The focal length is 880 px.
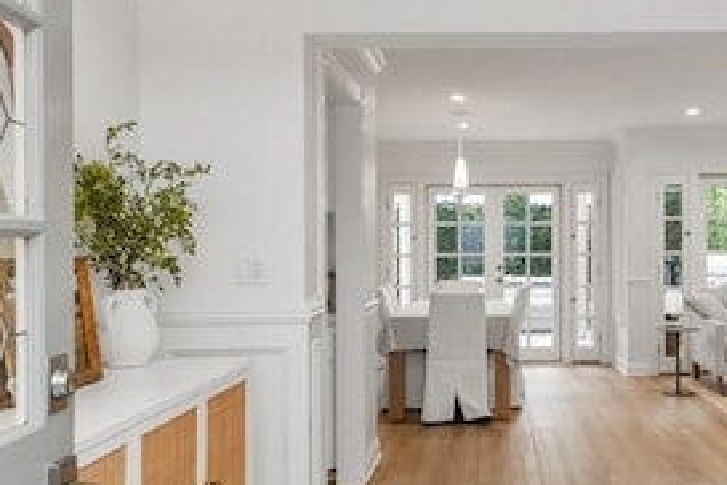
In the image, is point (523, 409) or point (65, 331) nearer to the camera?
point (65, 331)

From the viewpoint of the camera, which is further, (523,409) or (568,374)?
(568,374)

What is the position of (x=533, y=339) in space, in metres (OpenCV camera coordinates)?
(1.85, 1.05, 9.35)

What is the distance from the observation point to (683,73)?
19.0 ft

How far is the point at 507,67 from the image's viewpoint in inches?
220

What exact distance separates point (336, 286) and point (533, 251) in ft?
16.6

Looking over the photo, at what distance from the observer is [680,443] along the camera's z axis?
5199 millimetres

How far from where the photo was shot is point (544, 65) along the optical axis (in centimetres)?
551

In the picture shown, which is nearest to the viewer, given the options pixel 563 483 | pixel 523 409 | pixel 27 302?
pixel 27 302

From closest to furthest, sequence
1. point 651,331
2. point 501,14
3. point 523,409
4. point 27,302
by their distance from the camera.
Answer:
point 27,302 → point 501,14 → point 523,409 → point 651,331

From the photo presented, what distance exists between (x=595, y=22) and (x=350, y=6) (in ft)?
2.86

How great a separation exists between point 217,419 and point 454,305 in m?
3.61

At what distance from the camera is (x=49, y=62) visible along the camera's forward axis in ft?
4.27

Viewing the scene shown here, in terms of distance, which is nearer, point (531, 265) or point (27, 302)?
point (27, 302)

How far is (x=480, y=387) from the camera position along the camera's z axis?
241 inches

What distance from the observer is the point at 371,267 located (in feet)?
16.0

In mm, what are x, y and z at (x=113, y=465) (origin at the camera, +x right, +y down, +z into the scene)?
(-487, 448, 1892)

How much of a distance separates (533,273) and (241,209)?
6489mm

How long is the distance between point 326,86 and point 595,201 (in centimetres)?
560

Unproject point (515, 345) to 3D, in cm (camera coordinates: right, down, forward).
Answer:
(113, 76, 642)

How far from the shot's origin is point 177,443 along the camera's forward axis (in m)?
2.27

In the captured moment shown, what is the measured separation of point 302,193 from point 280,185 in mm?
81

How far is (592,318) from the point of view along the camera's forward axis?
924 centimetres
